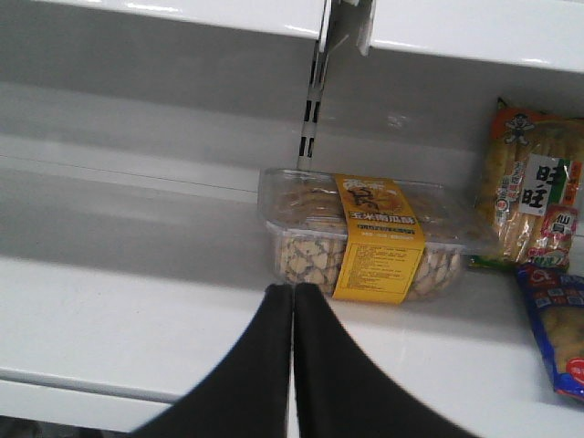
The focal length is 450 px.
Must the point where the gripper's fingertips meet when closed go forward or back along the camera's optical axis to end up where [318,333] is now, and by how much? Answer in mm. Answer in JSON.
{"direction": "back", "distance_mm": 31}

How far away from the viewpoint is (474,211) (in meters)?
0.502

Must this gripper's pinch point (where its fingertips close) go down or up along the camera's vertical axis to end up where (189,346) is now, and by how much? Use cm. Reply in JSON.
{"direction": "down", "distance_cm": 9.2}

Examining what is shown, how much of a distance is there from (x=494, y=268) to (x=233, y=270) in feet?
1.047

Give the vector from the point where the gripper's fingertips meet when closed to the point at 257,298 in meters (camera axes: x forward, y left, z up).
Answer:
(0.339, 0.035, -0.067)

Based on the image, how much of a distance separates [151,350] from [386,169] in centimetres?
38.2

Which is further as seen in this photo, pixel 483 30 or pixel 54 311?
pixel 54 311

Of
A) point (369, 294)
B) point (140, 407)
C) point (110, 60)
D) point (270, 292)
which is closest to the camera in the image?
point (270, 292)

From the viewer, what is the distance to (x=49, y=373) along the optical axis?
0.348 meters

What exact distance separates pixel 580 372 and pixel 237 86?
474 millimetres

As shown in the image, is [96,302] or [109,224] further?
[109,224]

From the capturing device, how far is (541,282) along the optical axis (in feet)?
1.623

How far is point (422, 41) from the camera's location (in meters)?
0.189

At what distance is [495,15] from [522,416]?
318mm

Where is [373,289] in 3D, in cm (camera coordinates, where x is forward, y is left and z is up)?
(45.0, -8.2, -8.5)

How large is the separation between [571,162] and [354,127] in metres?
0.258

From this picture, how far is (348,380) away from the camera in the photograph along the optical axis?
0.073m

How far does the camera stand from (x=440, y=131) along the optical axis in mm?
587

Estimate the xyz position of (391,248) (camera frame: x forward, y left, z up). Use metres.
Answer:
(0.418, -0.093, -0.041)

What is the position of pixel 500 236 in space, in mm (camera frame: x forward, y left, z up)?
(543, -251, -39)

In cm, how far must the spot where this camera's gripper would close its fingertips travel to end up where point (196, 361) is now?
28.4

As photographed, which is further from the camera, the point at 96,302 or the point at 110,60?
the point at 110,60

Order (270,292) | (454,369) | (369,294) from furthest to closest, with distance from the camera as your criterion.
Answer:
(369,294) → (454,369) → (270,292)

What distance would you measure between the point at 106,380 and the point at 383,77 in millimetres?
446

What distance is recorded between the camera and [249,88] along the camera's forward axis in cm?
58.4

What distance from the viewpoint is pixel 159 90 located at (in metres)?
0.597

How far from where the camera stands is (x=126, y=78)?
23.39 inches
